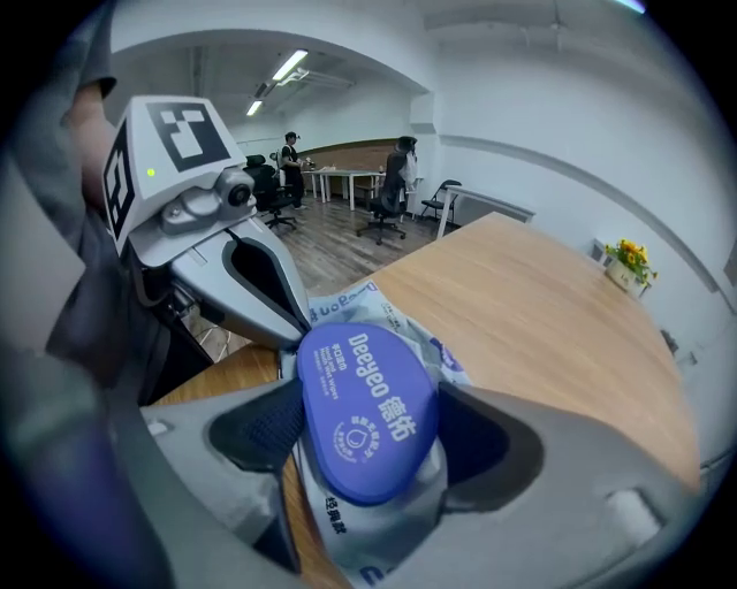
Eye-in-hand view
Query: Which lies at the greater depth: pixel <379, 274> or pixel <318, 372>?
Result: pixel <379, 274>
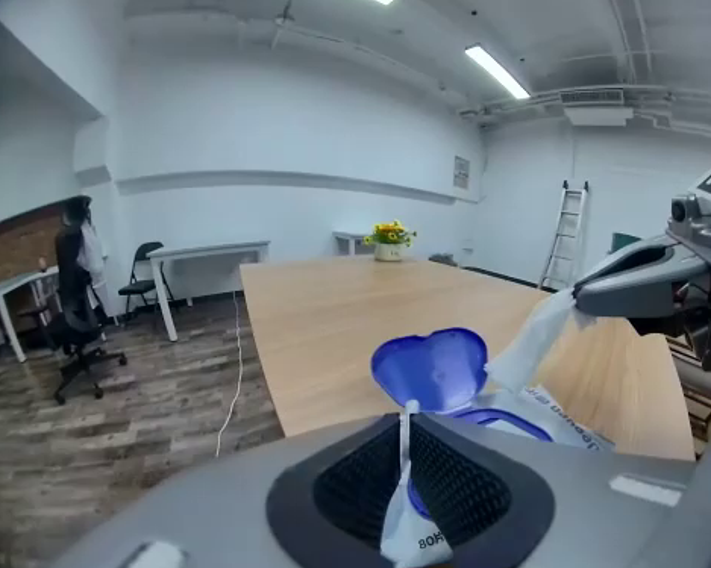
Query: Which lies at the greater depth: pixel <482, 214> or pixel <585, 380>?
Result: pixel <482, 214>
